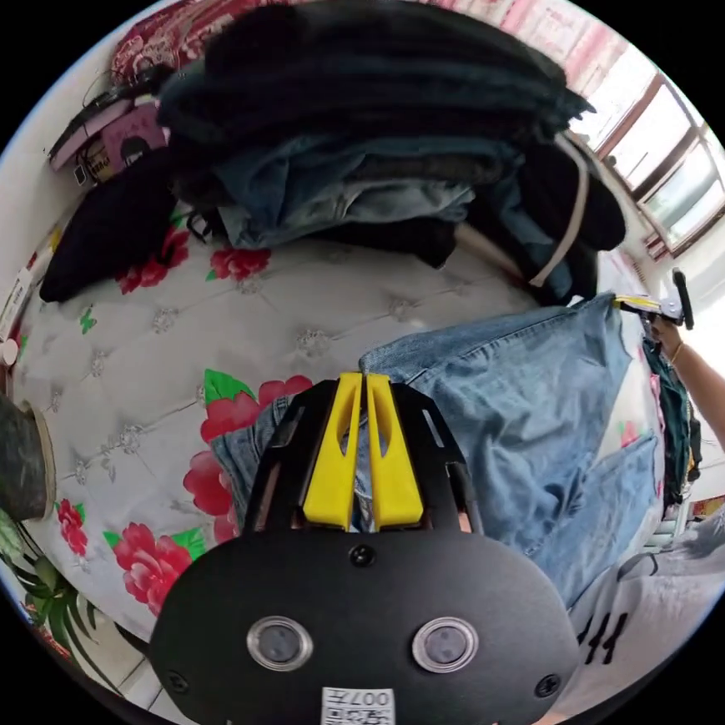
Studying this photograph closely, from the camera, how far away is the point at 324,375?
11.58 inches

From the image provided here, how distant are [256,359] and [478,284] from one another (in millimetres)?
421

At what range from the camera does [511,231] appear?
356 millimetres

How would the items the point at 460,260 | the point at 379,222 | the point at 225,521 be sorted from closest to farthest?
1. the point at 225,521
2. the point at 379,222
3. the point at 460,260

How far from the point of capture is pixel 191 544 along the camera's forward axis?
0.605ft

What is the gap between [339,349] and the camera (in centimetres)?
31.1

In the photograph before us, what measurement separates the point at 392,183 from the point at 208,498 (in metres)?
0.443

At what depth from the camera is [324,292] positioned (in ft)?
1.118

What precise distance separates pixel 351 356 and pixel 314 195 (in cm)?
20.7

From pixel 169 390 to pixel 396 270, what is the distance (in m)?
0.391

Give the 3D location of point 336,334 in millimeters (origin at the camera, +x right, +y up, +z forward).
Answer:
(-35, 39, 319)

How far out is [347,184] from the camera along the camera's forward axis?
0.764 ft

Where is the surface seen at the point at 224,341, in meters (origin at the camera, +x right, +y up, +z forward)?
(-0.184, 0.030, 0.285)

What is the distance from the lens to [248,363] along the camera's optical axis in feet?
0.921

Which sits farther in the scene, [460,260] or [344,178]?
[460,260]

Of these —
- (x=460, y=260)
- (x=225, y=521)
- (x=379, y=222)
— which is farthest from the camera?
(x=460, y=260)

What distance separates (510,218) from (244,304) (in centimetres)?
47.2

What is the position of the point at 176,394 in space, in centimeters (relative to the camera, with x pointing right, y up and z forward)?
(-24.2, -3.7, 24.8)

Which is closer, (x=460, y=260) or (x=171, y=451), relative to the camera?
(x=171, y=451)

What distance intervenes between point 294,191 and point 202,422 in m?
0.289

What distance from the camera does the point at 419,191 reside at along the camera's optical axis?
10.39 inches

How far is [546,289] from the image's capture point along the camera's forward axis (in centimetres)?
41.2

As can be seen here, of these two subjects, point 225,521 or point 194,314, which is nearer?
point 225,521
